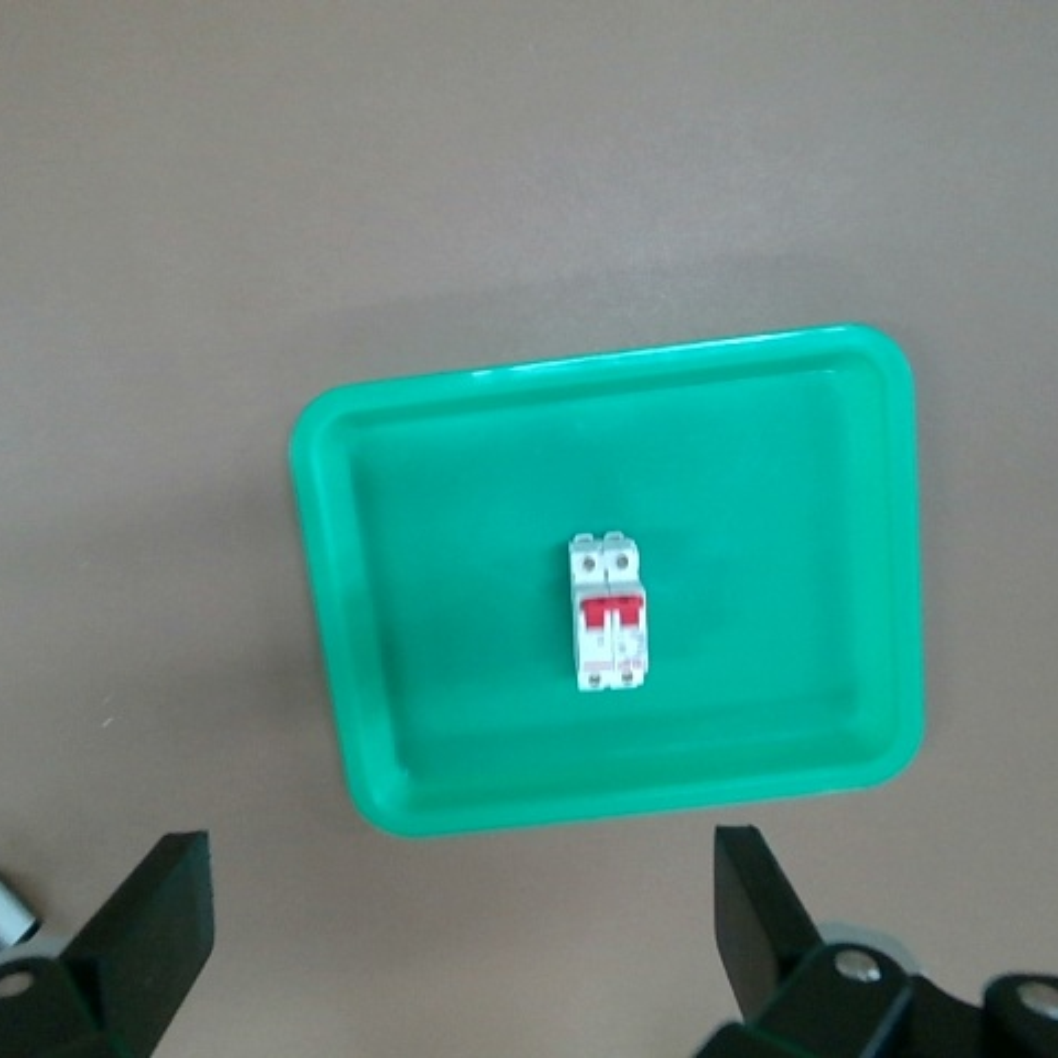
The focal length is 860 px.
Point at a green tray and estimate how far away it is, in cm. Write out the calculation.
Position in the image: (867, 554)
Endpoints: (318, 621), (918, 548)
Size in the image = √((918 - 318)² + (621 - 548)²) = 604 px
Actual size ≈ 33.5 cm
Distance = focal length × actual size / size in the image = 860 × 33.5 / 604 = 47.7 cm
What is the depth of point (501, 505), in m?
0.487
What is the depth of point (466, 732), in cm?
51.5
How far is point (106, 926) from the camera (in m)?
0.117
